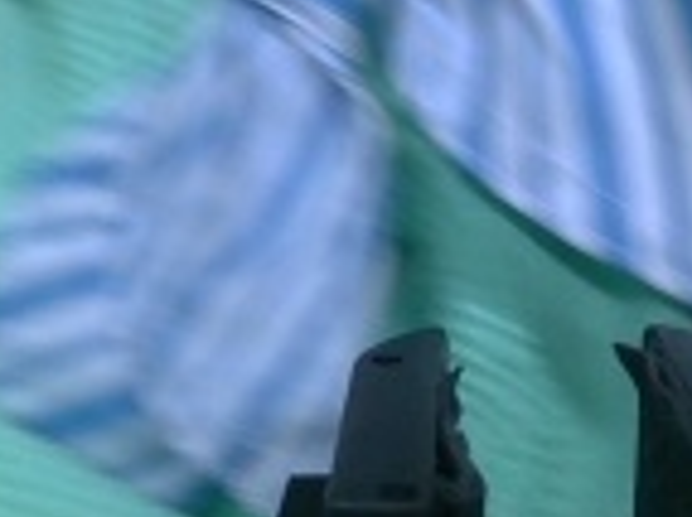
Of point (452, 65) and point (413, 384), the camera is closer to point (413, 384).
The estimated depth of point (612, 359) from the camera is 125mm.
Measured in 3D, the distance from point (36, 374) to point (278, 475) is 40mm.
From the camera's viewpoint, the closer of point (118, 113) and point (544, 504) is point (544, 504).
Seen from the camera, point (278, 475) lies at a depth of 112mm.
Along the camera's viewing axis, point (36, 374) is 136mm out.
The vector from point (413, 384) to point (452, 65) has a length of 73mm.
